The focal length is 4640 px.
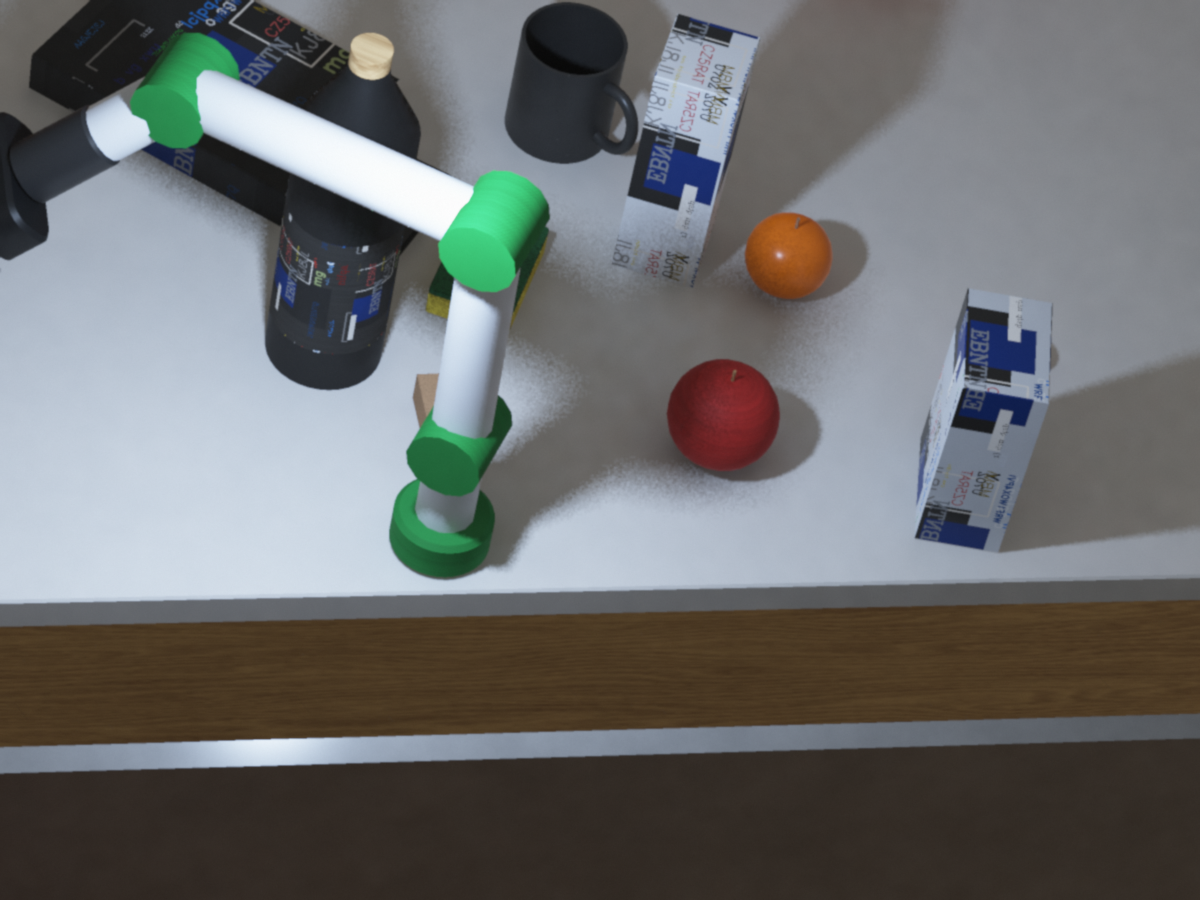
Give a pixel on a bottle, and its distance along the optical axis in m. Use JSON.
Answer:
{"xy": [340, 239], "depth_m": 3.314}

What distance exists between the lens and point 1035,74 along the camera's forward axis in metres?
3.780

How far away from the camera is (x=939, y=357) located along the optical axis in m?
3.554

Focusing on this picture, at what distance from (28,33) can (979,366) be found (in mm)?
827

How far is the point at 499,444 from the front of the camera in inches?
128.75

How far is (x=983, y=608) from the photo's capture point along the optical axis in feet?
14.846

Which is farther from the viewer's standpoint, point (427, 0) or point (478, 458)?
point (427, 0)

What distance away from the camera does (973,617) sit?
4515 mm

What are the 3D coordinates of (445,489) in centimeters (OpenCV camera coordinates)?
(-10.9, 2.8, 326.7)

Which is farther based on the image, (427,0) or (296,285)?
(427,0)

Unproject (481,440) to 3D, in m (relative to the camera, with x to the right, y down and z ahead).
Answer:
(-0.083, -0.007, 3.246)

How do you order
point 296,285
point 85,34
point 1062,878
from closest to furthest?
point 1062,878 → point 296,285 → point 85,34

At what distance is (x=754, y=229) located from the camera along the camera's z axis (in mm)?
3551

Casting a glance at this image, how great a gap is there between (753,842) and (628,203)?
655 millimetres

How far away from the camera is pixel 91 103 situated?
356.4 cm

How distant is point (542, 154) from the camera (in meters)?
3.622

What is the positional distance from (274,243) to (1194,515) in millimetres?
725

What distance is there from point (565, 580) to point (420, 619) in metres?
1.068
